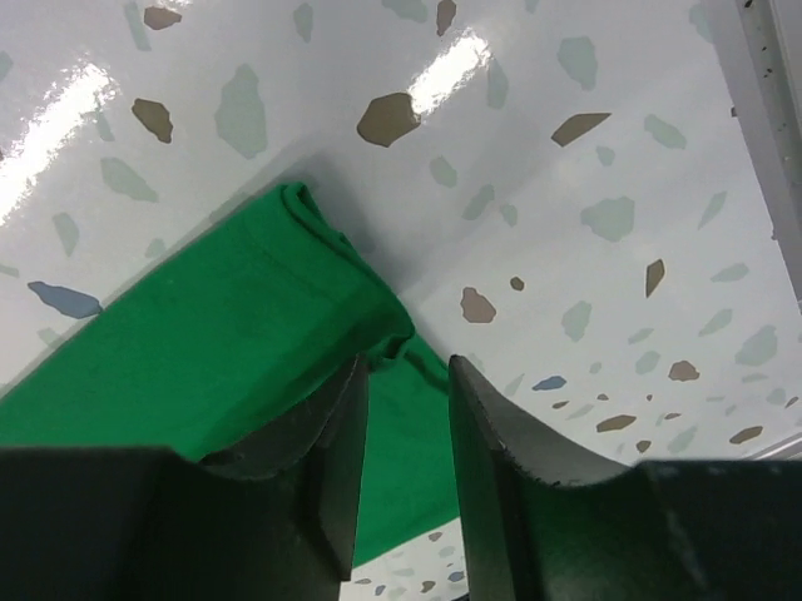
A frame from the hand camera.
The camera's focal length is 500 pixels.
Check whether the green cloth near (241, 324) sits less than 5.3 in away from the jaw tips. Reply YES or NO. YES
